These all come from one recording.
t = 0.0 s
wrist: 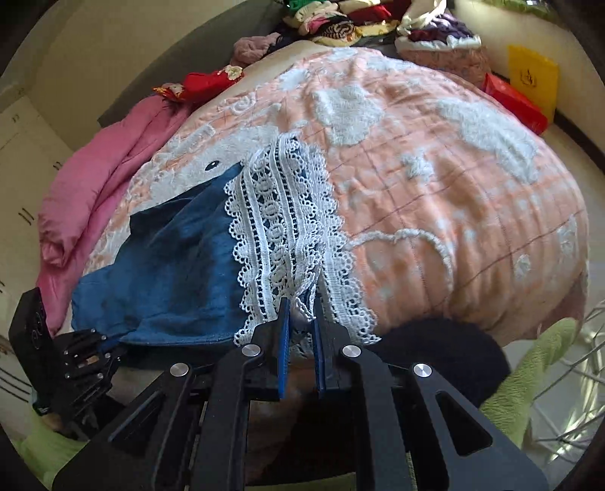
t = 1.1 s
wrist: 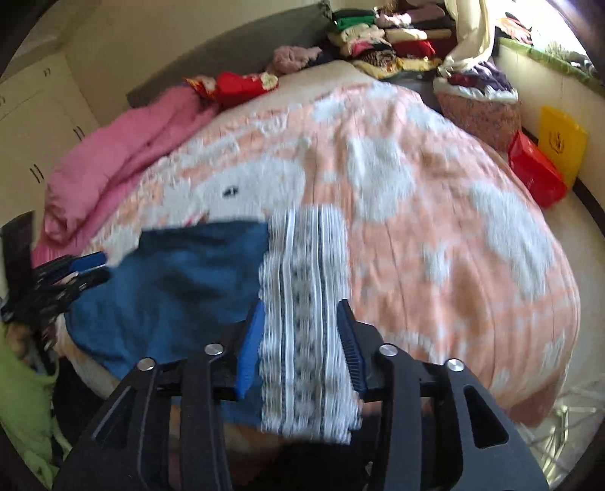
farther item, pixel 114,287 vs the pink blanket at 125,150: the pink blanket at 125,150
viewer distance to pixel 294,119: 19.5 inches
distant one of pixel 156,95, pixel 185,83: pixel 156,95
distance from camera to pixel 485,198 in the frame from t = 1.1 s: 7.7 inches
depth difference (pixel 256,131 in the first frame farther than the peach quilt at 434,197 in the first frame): 7.7 inches
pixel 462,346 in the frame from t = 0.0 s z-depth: 4.2 inches
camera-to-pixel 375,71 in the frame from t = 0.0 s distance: 11.7 inches
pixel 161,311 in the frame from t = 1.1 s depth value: 9.0 inches
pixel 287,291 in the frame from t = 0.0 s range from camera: 6.1 inches
